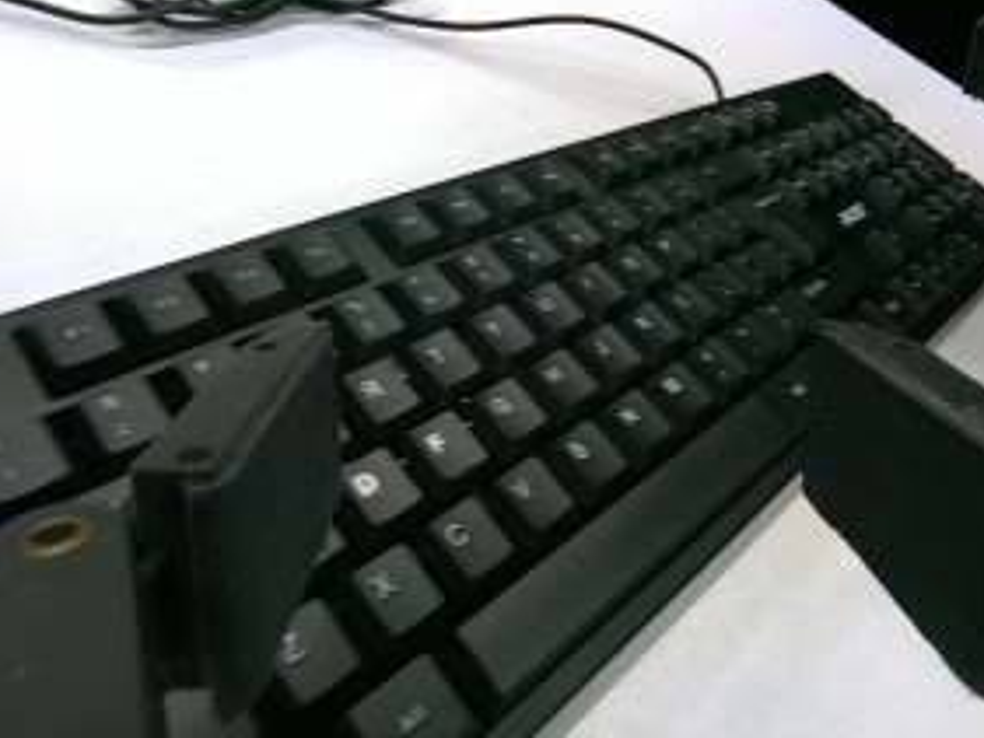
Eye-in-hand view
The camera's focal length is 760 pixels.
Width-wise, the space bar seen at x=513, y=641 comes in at 15 mm.
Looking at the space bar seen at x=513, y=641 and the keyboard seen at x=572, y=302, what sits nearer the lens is the space bar.
